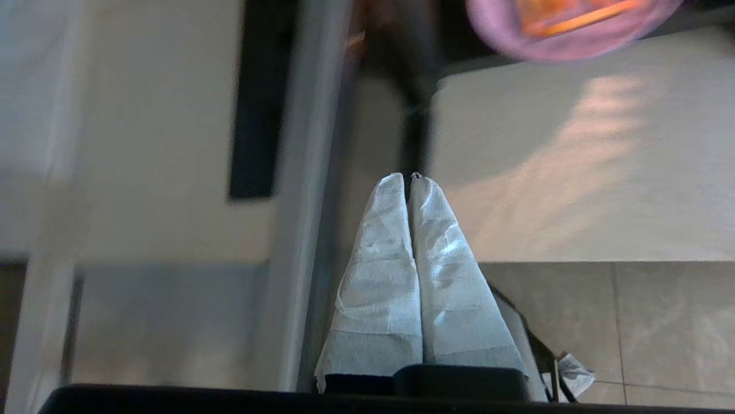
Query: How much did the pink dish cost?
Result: Can't tell from the photo.
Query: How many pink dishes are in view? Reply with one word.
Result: One
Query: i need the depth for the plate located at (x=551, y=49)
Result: 40.0 cm
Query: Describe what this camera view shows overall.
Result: The view looks past two tapered gripper fingers wrapped in pale, wrinkled material toward pale flat surfaces. Much of the scene is blurry, with a grey bar running along the left of the fingers and a patch of light on the surface to the right. Grey floor tiles show at the lower right.
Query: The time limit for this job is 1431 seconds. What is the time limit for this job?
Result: The time limit is 1431 seconds.
